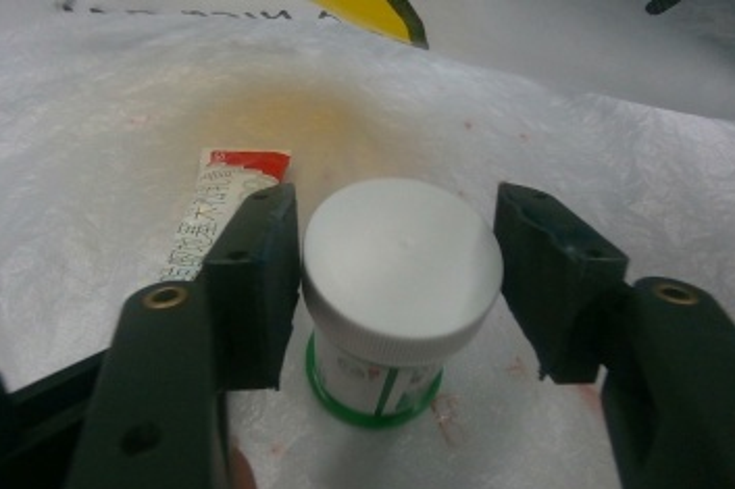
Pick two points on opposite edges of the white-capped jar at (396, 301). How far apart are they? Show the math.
Real size ≈ 3.2 cm
Edge pixels: (305, 301), (494, 301)
Size in pixels = 494 - 305 = 189 px
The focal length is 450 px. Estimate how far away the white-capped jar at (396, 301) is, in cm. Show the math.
Depth = focal length * real size / size in pixels = 450 * 3.2 / 189 = 7.6 cm
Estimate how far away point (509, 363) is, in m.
0.136
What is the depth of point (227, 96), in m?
0.195
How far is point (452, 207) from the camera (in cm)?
9.0
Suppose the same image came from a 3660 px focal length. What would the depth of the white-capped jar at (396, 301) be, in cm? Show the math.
Depth = focal length * real size / size in pixels = 3660 * 3.2 / 189 = 62.0 cm
